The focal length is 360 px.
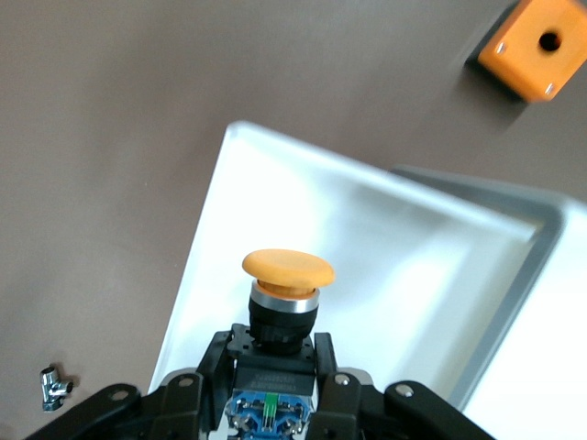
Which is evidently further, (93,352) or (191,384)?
(93,352)

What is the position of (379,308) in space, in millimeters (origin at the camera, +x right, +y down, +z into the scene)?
(55, 58, 235)

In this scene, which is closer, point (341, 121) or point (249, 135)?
point (249, 135)

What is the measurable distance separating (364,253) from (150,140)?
1.038 feet

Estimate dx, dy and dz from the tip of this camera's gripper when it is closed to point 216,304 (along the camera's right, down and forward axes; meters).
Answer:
(-0.041, -0.005, 0.069)

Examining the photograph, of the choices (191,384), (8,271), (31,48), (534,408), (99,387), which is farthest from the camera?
(99,387)

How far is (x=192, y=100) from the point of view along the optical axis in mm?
411

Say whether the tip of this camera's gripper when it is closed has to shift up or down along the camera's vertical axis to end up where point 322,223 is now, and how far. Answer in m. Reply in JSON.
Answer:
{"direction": "up", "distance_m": 0.059}

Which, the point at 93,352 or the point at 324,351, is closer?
the point at 324,351

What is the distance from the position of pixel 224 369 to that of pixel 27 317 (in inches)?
19.56

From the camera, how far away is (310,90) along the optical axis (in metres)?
0.405

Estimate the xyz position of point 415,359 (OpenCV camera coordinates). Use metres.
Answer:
(0.078, 0.090, 0.229)

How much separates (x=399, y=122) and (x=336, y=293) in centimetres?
25.8

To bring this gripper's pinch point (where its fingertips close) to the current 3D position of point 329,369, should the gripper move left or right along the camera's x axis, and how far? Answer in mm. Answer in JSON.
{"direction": "right", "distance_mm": 23}

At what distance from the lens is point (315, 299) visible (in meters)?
0.144

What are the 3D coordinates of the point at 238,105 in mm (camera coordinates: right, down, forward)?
(-67, -134, 412)

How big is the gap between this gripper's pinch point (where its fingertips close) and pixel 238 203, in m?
0.089

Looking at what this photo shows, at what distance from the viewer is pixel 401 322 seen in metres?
0.234

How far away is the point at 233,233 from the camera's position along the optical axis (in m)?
0.218

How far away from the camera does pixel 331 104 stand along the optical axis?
0.409m

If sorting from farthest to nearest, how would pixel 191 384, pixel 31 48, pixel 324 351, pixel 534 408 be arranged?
pixel 31 48 → pixel 534 408 → pixel 324 351 → pixel 191 384

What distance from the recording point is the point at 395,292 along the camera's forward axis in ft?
0.759

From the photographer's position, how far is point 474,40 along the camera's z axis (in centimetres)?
38.7

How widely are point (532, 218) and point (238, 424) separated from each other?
0.159 metres

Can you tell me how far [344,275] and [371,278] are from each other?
1.7cm

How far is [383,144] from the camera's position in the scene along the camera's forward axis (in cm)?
41.8

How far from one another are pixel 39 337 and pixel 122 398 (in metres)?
0.511
